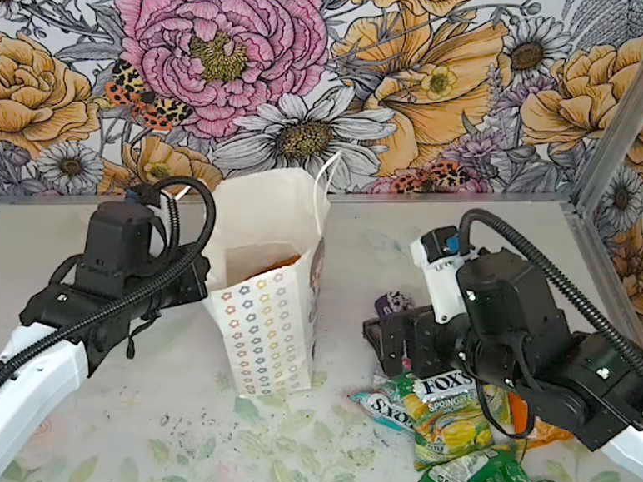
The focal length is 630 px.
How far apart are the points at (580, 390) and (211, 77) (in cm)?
78.9
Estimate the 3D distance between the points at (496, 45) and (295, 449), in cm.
71.5
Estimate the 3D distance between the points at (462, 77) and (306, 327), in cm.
52.5
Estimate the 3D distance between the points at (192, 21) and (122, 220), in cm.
51.2
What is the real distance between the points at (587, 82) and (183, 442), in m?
0.899
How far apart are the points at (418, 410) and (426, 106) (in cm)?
54.5
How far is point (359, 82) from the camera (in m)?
1.077
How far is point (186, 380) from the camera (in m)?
0.993
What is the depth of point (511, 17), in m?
0.991
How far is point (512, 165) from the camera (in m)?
1.227
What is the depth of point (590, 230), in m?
1.260
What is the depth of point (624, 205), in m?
1.159
